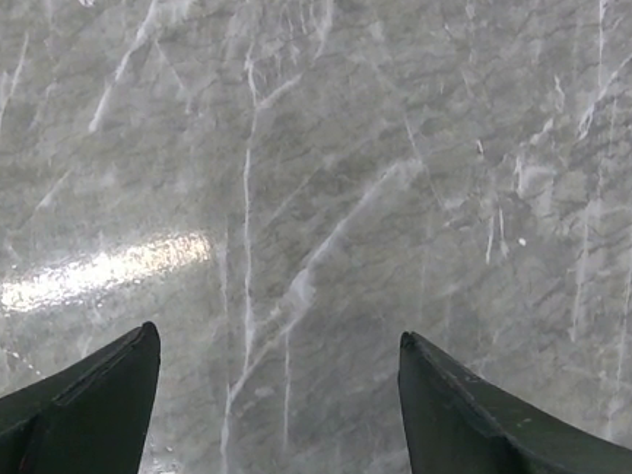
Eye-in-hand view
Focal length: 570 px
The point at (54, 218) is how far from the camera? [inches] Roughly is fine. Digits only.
11

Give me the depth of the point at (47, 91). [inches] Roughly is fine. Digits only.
11

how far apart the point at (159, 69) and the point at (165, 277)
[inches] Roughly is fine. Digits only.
4

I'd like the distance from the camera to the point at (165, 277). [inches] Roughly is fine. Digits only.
11

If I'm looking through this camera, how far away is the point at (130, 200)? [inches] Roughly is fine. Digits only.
11

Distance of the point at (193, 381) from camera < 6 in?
No

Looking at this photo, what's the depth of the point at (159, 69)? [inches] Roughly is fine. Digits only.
11

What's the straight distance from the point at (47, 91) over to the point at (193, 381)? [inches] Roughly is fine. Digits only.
6

